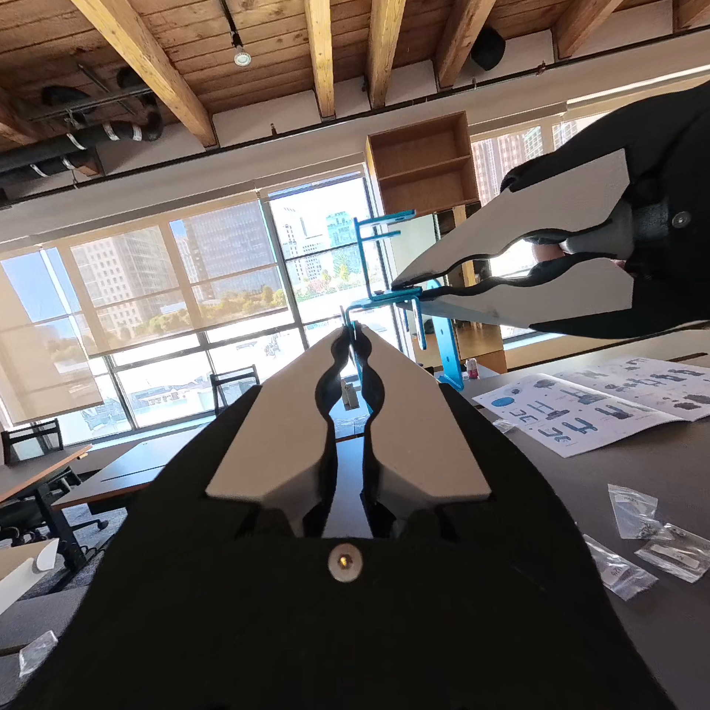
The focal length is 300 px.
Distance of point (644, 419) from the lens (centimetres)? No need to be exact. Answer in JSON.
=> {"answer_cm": 47}
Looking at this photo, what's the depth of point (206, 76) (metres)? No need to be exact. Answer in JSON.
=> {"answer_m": 2.55}
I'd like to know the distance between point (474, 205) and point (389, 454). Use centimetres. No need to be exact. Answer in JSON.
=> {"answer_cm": 352}
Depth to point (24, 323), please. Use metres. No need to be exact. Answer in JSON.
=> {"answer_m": 3.48}
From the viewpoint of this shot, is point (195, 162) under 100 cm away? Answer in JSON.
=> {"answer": false}
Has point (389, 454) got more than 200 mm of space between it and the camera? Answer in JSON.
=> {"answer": false}
